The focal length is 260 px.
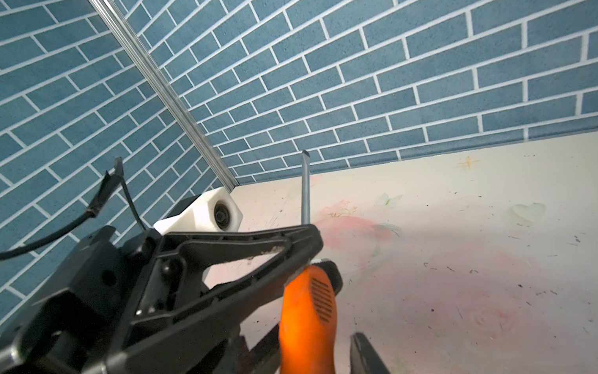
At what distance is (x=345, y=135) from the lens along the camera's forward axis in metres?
0.63

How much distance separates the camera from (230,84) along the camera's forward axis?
0.68 metres

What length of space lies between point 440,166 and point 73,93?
801mm

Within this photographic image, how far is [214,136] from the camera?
82.9 cm

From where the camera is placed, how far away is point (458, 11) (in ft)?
1.34

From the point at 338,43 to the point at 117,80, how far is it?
569mm

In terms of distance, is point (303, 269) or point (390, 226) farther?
point (390, 226)

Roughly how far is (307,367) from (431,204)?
0.42m

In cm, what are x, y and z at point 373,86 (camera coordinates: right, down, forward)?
(14.6, -18.3, 53.3)

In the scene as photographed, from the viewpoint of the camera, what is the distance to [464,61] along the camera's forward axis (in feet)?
1.46

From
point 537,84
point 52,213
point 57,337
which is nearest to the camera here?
point 57,337

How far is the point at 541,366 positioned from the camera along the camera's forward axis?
0.24 metres

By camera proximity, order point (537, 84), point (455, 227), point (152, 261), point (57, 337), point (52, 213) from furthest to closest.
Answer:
point (52, 213), point (537, 84), point (455, 227), point (152, 261), point (57, 337)

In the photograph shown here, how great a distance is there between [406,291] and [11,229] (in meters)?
0.71

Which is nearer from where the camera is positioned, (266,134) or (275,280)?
(275,280)

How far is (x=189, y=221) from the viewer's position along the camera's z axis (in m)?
0.18

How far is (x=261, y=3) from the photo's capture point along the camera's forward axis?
0.52 m

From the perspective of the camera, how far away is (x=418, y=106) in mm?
521

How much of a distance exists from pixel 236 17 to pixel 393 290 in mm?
562

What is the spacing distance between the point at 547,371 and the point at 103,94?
2.947 ft

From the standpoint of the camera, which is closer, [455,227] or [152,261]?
[152,261]

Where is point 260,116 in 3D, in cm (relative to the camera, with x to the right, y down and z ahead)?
(-10.1, -17.1, 70.1)

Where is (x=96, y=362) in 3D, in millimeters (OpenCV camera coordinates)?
(-65, 53, 83)
